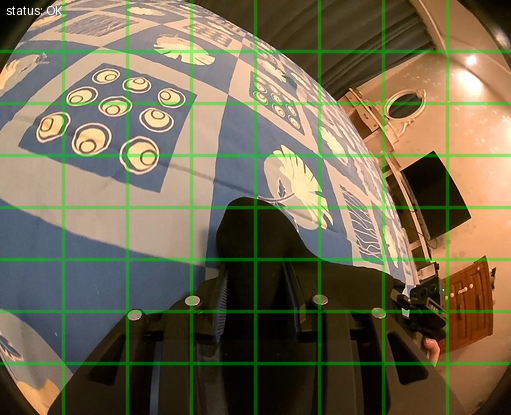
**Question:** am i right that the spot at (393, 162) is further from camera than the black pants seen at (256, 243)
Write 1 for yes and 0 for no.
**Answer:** 1

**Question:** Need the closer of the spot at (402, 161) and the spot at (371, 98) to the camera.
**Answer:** The spot at (402, 161).

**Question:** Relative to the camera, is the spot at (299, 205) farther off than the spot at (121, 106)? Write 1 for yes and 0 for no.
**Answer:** 1

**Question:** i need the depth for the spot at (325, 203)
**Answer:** 26.5 cm.

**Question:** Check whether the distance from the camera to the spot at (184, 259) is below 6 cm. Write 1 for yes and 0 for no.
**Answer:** 0

